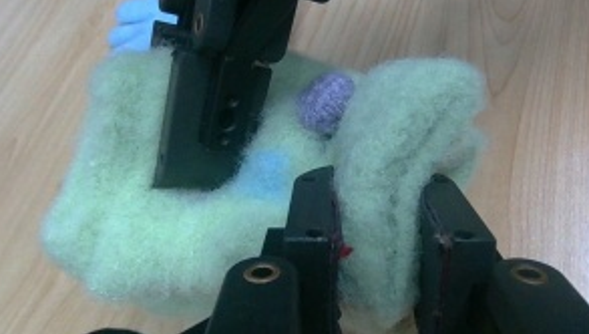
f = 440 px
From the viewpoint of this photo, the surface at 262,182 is 10.2 cm away.
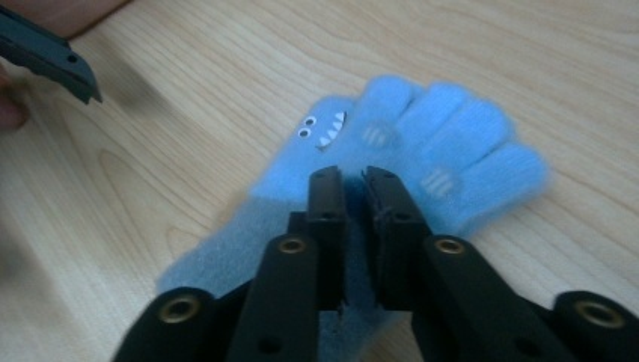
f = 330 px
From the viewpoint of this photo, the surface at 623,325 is 5.2 cm away.
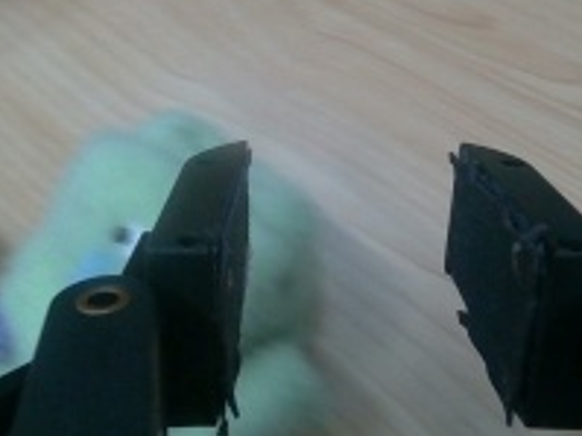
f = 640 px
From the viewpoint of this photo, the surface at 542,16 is 24.0 cm away.
